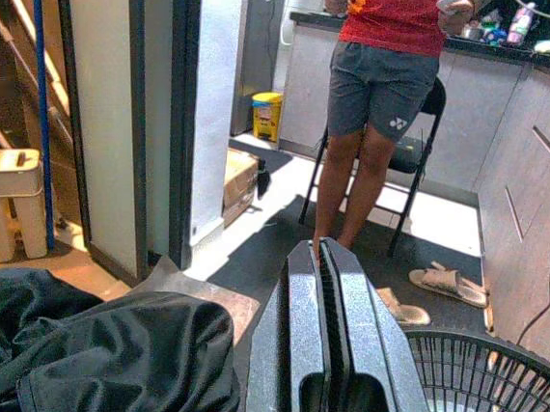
From the image, the width of the cloth at (x=380, y=86) is estimated at 300 mm.
The distance of the red shirt at (x=394, y=11) from the cloth at (x=380, y=86) is about 215 mm.
